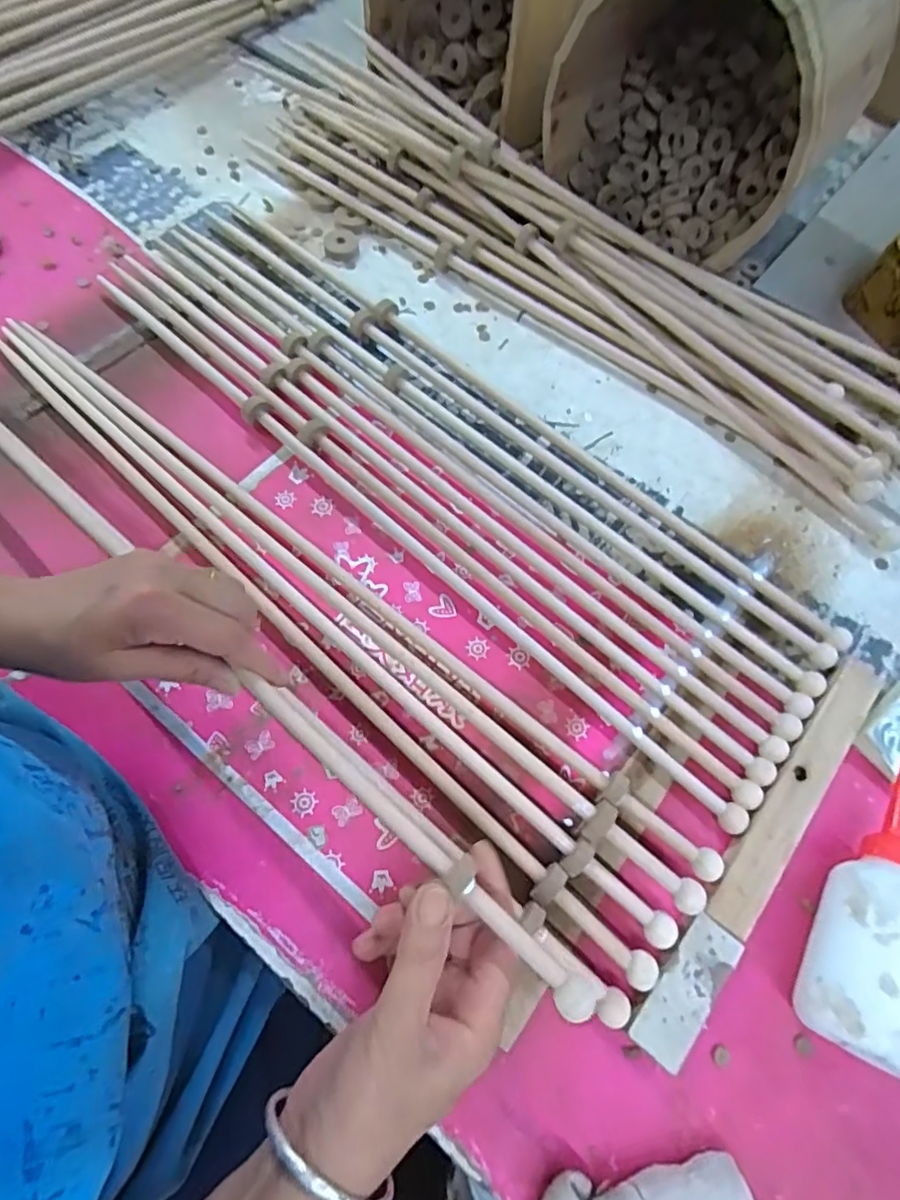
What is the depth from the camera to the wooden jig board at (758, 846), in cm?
35.9
